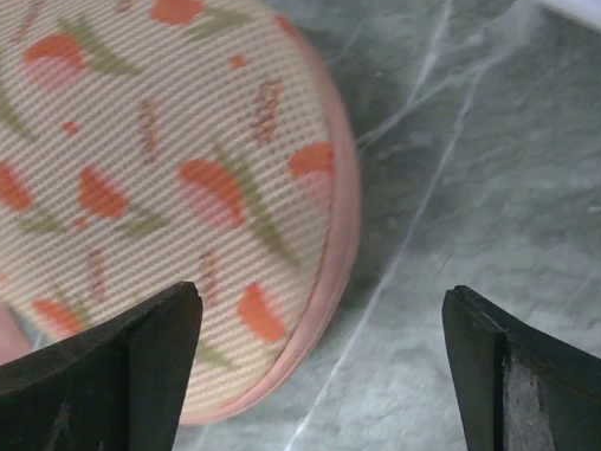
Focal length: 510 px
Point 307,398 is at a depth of 22cm.
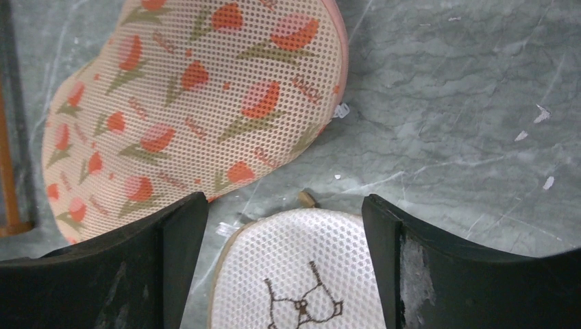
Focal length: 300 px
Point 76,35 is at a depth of 32cm.
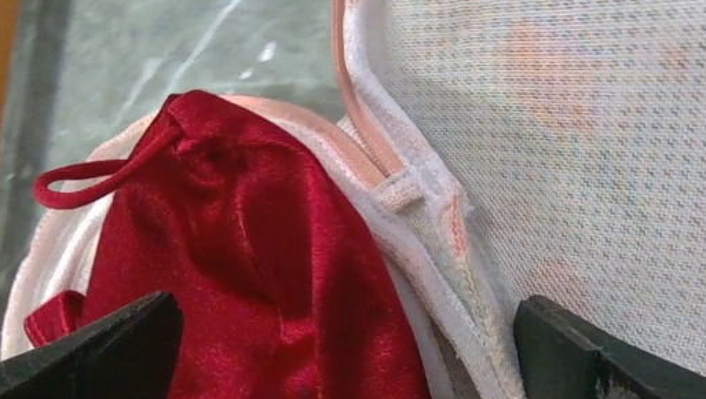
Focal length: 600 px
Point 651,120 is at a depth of 14cm.
